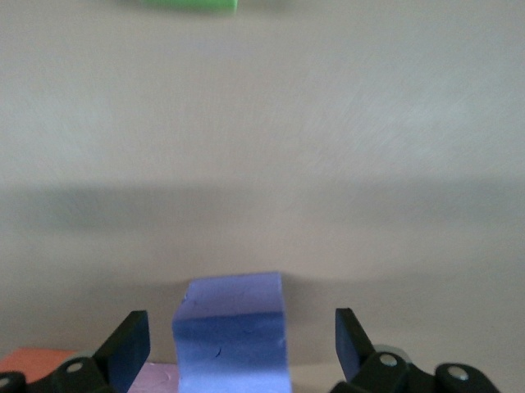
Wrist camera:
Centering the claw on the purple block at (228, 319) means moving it 0.7cm left and 0.0cm down.
